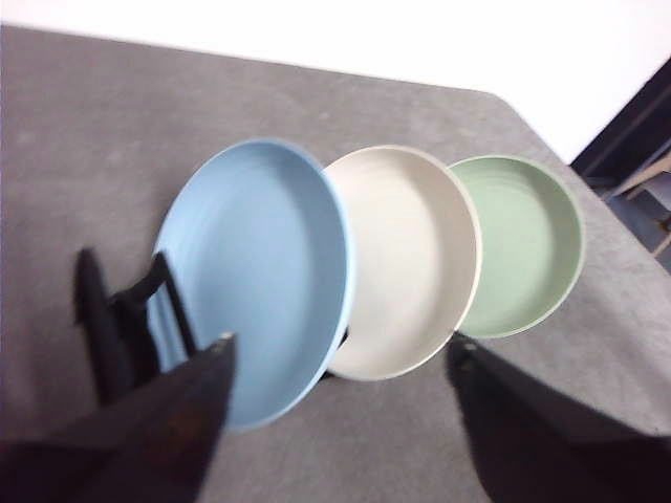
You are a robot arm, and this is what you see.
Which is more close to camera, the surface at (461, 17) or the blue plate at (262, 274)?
the blue plate at (262, 274)

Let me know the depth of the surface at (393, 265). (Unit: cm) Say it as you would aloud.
forty-one centimetres

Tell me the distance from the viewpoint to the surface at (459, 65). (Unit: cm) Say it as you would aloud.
ninety-four centimetres

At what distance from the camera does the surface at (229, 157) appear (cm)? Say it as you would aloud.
thirty-six centimetres

